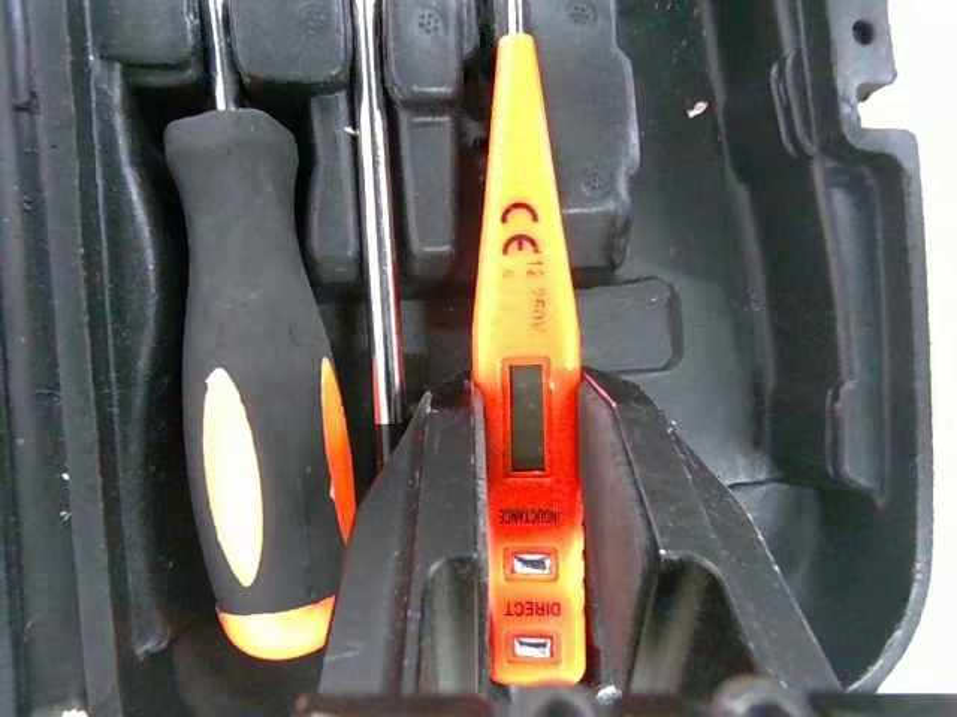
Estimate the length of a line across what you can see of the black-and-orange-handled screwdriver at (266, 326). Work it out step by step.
Physical span ≈ 2.0 cm
Edges: (186, 337), (320, 319)
Span in the image = √((320 - 186)² + (337 - 319)²) = 135 px
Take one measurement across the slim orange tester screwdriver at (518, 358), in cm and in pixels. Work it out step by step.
Physical span ≈ 1.6 cm
Edges: (472, 360), (580, 357)
Span in the image = √((580 - 472)² + (360 - 357)²) = 108 px
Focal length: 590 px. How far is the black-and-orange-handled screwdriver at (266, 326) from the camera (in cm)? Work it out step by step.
Depth = focal length · physical span / span in the image = 590 · 2.0 / 135 = 8.7 cm
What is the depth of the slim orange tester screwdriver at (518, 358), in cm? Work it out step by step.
Depth = focal length · physical span / span in the image = 590 · 1.6 / 108 = 8.7 cm
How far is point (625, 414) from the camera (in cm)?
7.8
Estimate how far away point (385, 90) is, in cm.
9.8
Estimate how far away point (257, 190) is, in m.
0.09
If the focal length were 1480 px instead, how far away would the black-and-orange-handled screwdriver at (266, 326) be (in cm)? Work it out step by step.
Depth = focal length · physical span / span in the image = 1480 · 2.0 / 135 = 21.9 cm
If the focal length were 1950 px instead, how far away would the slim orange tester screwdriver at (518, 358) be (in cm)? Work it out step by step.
Depth = focal length · physical span / span in the image = 1950 · 1.6 / 108 = 28.9 cm
